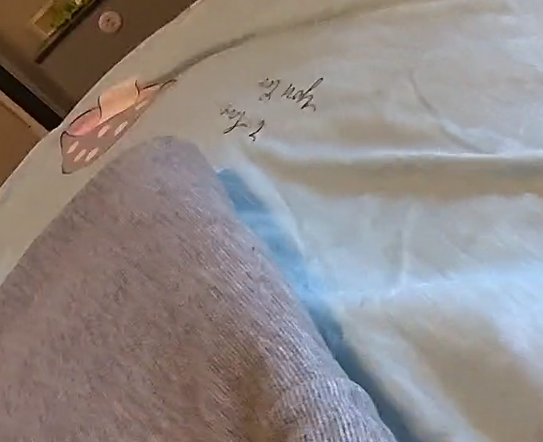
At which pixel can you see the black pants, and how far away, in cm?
not found

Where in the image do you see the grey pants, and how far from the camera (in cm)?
(119, 351), 19.9 centimetres

